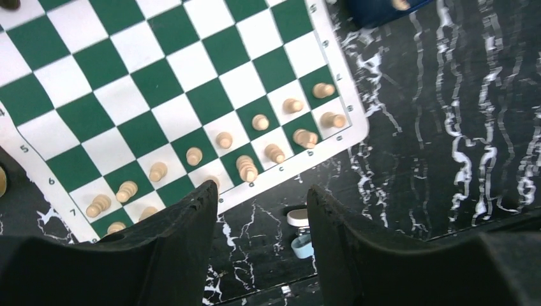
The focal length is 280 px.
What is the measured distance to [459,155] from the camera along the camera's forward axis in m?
0.352

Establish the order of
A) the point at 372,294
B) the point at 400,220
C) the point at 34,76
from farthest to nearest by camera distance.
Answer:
the point at 400,220
the point at 34,76
the point at 372,294

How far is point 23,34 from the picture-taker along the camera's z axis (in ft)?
0.779

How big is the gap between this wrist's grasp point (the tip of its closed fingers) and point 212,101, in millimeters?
157

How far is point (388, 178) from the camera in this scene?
1.109 ft

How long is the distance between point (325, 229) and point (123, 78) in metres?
0.241

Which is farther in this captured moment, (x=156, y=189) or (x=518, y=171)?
(x=518, y=171)

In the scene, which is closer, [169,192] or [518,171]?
[169,192]

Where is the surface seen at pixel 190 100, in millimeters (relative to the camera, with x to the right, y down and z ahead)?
(-75, -55, 274)

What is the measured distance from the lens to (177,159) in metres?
0.284

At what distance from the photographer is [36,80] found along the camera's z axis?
246 mm

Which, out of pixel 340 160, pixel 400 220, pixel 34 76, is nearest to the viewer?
pixel 34 76

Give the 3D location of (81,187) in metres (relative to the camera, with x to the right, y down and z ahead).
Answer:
(-0.183, 0.032, 0.272)

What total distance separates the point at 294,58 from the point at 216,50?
0.261 ft

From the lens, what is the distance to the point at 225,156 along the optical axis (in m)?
0.293

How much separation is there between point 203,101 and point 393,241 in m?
0.239

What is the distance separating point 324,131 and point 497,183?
0.269 m

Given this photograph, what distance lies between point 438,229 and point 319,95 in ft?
0.830

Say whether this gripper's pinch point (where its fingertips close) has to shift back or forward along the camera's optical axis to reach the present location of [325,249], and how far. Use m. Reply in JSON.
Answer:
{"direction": "back", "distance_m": 0.044}

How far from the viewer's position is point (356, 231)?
0.082 metres

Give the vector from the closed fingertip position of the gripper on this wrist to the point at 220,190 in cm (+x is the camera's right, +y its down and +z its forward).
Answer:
(-4.7, 2.1, 15.0)

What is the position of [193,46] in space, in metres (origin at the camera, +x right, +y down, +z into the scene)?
(-0.069, -0.105, 0.265)

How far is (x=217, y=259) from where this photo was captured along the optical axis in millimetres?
316

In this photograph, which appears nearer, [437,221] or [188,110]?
[188,110]

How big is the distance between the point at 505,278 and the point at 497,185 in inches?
17.72

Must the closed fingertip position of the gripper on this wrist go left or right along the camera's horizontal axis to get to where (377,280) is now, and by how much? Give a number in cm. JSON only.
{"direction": "right", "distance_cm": 2.6}

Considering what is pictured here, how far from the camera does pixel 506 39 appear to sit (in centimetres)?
33.0
